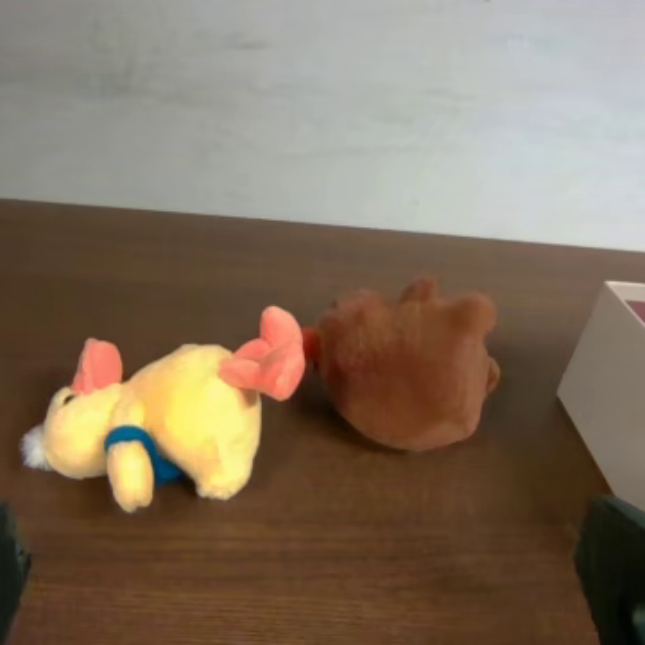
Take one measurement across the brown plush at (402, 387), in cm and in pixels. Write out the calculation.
Actual size: about 9.3 cm
Edge pixels: (400, 295), (405, 451)
Size in the image = sqrt((405 - 400)^2 + (451 - 295)^2) = 156 px
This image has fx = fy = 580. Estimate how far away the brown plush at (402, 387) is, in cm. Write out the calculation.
Depth = focal length * actual size / size in the image = 580 * 9.3 / 156 = 34.6 cm
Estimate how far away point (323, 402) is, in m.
0.38
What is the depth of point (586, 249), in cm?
65.1
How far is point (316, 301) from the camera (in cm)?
49.3
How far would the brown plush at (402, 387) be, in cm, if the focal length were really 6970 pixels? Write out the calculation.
Depth = focal length * actual size / size in the image = 6970 * 9.3 / 156 = 415.5 cm
